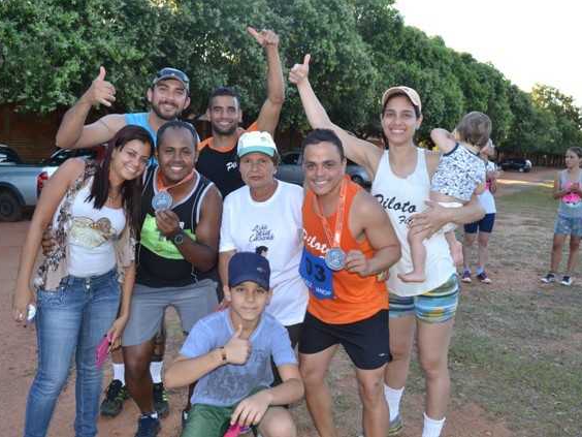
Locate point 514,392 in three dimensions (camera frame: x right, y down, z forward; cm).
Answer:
(195, 152, 447)

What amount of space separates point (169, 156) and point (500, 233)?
40.1 ft

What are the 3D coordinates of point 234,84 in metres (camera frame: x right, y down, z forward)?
(-1.82, -4.35, 16.55)

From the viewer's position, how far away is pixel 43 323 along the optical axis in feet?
9.54

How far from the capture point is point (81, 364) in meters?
3.15

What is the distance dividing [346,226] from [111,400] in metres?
2.48

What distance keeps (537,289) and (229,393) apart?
660cm

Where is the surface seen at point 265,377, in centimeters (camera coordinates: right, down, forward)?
(-15, 92, 295)

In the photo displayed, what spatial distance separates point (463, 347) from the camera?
17.9 ft

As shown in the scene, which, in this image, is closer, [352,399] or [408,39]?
[352,399]

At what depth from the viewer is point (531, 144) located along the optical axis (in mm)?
62895

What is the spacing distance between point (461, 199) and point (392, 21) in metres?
26.4

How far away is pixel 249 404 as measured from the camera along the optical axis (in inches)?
101

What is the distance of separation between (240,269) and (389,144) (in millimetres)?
1290

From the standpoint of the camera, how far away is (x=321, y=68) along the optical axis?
19.9 metres

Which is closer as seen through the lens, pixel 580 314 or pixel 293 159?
pixel 580 314

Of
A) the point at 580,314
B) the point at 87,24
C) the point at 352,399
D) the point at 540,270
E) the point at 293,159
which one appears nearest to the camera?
the point at 352,399

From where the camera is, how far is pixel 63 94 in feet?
38.1

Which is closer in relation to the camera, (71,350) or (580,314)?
(71,350)

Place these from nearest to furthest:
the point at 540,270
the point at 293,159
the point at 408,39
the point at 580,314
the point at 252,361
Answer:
the point at 252,361
the point at 580,314
the point at 540,270
the point at 293,159
the point at 408,39

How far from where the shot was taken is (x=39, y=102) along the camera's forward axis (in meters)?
11.7

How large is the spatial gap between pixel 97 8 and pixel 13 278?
762cm

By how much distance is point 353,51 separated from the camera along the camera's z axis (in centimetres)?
2012
